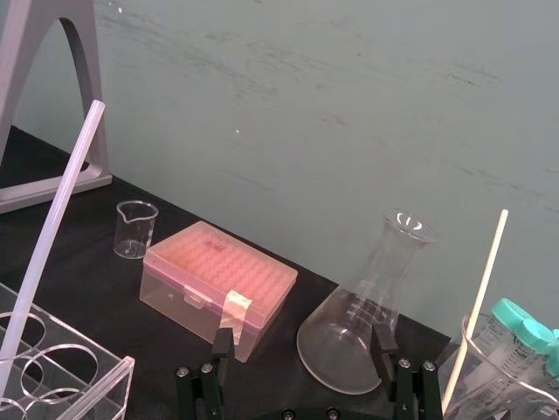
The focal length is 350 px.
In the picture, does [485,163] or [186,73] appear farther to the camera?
[186,73]

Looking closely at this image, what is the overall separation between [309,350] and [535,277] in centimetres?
51.2

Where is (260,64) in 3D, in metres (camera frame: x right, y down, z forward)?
(-0.041, -0.281, 0.637)

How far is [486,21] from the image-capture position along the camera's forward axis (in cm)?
50.8

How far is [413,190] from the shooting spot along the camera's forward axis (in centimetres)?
61.9

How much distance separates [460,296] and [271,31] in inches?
23.67

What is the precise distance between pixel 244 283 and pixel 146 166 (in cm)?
60.1

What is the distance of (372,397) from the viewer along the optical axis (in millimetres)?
298

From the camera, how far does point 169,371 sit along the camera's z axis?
10.31 inches

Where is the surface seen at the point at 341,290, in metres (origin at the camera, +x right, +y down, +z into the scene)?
(0.049, 0.062, 0.289)

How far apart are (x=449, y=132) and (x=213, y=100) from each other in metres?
0.444

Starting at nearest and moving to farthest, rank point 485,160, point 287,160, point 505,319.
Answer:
point 505,319, point 485,160, point 287,160

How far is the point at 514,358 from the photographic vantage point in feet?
0.841

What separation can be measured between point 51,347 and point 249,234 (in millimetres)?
537

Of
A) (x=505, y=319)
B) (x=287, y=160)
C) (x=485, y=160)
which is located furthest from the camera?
(x=287, y=160)

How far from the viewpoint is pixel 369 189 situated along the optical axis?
0.646m

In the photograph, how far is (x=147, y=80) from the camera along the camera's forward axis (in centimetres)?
72.4

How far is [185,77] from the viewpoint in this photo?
693 millimetres

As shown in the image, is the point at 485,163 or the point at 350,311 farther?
the point at 485,163

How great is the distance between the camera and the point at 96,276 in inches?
12.55

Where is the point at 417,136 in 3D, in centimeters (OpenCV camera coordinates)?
(23.0, -13.7, 58.9)

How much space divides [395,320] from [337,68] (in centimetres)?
46.8
